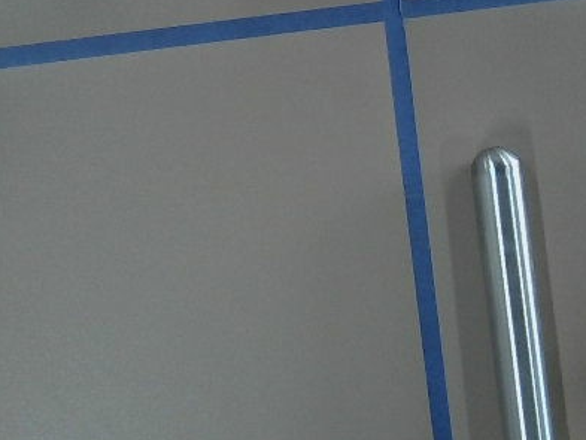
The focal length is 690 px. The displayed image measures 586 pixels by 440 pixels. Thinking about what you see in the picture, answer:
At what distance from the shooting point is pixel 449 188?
34.3cm

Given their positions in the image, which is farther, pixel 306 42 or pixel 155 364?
pixel 155 364

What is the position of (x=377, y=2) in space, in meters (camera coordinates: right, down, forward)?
(0.041, -0.106, 0.331)

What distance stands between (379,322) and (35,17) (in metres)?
0.23

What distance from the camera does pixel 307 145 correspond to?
0.34 meters

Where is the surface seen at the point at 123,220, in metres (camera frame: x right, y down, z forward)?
(-0.084, 0.000, 0.348)

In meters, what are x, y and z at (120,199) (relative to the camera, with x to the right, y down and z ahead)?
(-0.085, -0.011, 0.347)

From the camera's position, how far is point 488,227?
334 mm

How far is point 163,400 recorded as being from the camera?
0.36 meters

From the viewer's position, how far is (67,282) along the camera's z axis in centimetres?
35.3

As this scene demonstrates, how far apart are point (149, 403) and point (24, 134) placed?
0.15 meters

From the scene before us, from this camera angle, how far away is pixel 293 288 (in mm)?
351

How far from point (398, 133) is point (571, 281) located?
116 millimetres

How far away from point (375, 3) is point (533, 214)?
13.1 cm

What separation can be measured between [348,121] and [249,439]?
16.8 cm

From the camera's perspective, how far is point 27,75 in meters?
0.34

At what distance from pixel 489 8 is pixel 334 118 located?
94 mm

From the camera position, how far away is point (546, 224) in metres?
0.34

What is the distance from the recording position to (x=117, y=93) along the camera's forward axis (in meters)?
0.34
